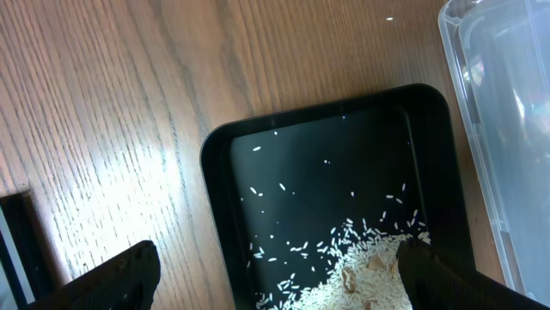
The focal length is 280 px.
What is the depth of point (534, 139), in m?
0.256
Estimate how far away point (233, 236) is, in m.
0.232
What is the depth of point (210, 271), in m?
0.244
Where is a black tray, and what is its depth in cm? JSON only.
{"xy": [381, 133], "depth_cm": 24.5}
